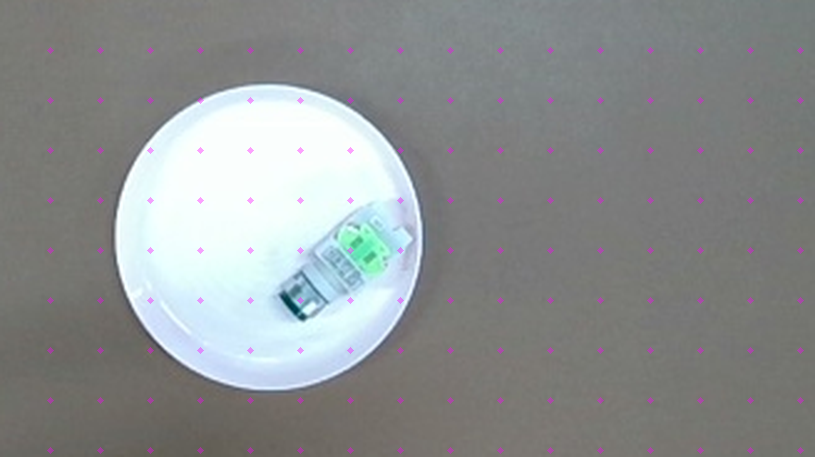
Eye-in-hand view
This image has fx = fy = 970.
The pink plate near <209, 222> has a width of 0.186 m.
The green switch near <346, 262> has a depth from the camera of 0.570 m.
